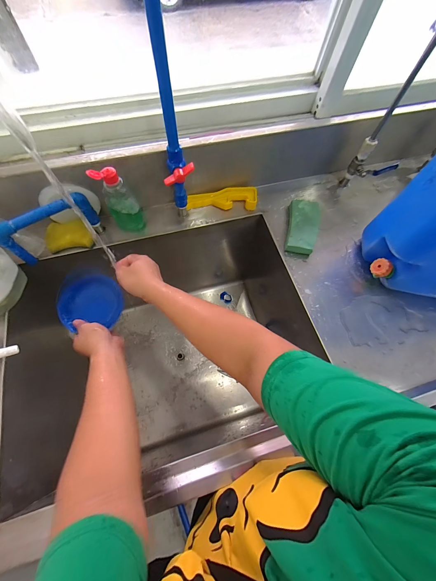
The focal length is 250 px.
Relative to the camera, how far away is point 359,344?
1.681 feet

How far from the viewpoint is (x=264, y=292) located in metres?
0.891

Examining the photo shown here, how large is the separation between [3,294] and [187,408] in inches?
22.82

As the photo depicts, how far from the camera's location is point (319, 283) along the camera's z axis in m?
0.561

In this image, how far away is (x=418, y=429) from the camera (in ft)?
0.546

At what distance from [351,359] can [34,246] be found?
714 mm

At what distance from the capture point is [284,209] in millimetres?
646

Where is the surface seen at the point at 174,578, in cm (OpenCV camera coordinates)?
(-3.6, 24.0, 20.4)

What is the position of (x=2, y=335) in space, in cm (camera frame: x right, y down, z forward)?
(-42.6, 8.8, 48.5)

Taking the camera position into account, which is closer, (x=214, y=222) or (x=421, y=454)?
(x=421, y=454)

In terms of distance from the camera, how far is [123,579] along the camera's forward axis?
205 mm

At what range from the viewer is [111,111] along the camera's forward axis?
20.05 inches

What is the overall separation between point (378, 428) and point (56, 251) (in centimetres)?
64.2

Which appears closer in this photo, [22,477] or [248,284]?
[22,477]

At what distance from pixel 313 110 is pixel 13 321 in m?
0.869

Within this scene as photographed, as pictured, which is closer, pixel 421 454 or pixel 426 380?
pixel 421 454

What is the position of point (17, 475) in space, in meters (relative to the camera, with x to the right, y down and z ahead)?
(-0.350, 0.324, 0.430)

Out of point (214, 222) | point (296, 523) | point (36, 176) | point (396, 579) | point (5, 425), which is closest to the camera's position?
point (396, 579)

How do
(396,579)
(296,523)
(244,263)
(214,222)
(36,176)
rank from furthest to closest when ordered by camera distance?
(244,263), (214,222), (36,176), (296,523), (396,579)

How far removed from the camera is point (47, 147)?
51.5 cm

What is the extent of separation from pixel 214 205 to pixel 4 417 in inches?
23.83

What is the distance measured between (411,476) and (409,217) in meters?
0.436

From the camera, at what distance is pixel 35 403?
0.559m
